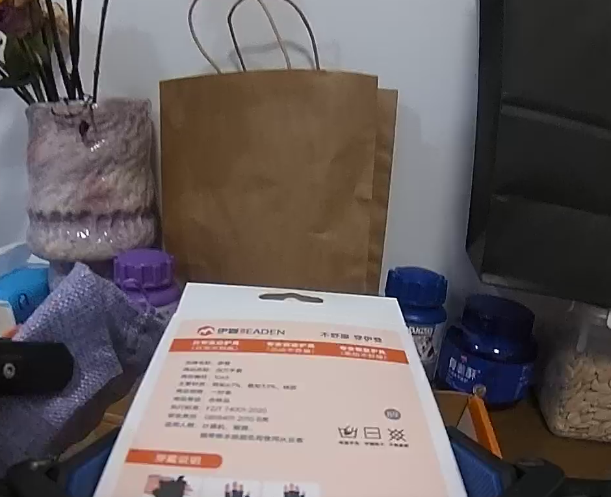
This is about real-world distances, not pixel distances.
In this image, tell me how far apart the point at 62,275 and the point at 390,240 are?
31.1 cm

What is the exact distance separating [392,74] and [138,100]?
8.96 inches

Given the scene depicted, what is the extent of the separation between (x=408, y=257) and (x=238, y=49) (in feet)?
0.836

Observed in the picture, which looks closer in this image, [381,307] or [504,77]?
[381,307]

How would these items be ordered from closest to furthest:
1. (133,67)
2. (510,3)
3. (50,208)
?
(510,3), (50,208), (133,67)

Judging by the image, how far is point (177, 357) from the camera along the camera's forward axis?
0.467ft

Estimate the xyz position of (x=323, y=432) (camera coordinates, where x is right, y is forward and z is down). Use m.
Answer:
(0.005, 0.115, 0.046)

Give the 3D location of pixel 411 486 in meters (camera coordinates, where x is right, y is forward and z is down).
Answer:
(0.025, 0.100, 0.054)

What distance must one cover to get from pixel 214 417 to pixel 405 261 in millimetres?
357

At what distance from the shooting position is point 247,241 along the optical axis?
1.318 feet

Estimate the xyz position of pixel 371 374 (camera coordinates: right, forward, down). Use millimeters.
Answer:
(20, 141, 37)

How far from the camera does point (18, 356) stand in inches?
5.83

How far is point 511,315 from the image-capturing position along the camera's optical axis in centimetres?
38.8

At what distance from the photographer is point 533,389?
1.341 feet

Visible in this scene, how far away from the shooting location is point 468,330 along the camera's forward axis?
1.308 feet

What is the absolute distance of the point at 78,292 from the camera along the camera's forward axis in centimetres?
18.2

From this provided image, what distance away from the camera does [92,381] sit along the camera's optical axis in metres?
0.184

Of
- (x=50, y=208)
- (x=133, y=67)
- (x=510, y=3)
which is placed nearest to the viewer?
(x=510, y=3)

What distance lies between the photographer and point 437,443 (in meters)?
0.114

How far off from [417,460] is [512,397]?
0.313 m

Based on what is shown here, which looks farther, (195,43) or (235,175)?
(195,43)

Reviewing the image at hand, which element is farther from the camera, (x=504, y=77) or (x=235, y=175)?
(x=235, y=175)

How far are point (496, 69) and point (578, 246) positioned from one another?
138 millimetres
